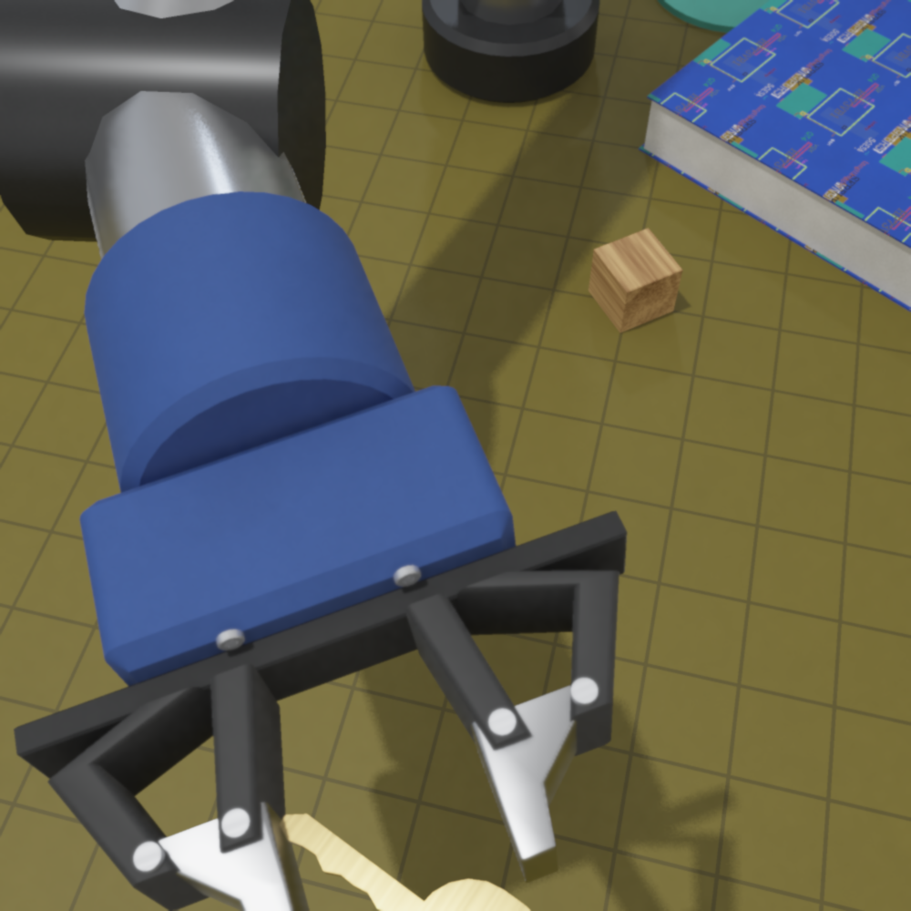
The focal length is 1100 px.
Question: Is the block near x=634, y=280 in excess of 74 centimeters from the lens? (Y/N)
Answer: N.

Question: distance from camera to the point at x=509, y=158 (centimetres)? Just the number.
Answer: 53.5

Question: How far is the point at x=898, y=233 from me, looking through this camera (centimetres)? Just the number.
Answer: 46.1

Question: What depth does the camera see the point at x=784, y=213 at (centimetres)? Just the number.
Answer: 49.8

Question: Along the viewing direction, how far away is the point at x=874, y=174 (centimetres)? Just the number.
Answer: 48.0

